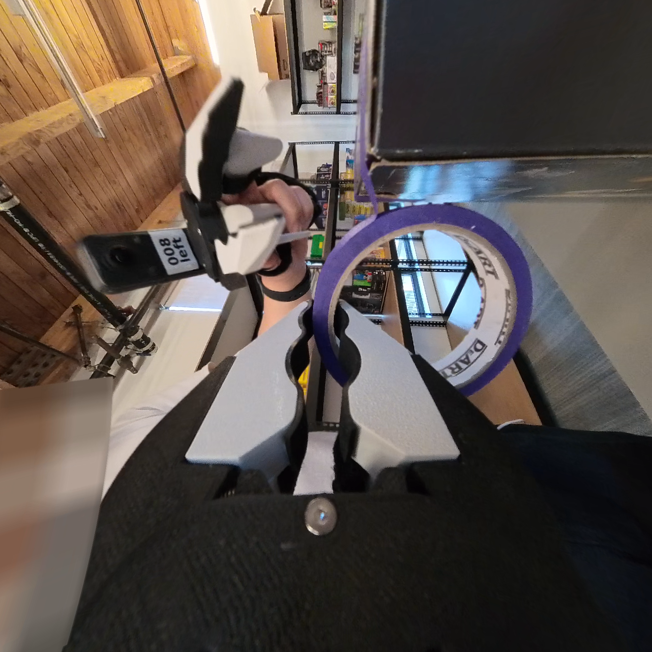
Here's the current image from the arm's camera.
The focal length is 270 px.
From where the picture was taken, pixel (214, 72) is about 397 cm away.
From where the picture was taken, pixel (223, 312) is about 173 cm away.
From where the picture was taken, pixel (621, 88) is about 8 cm away.
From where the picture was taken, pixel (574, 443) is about 33 cm away.
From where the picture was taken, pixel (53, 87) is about 226 cm away.
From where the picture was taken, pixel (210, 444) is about 7 cm away.
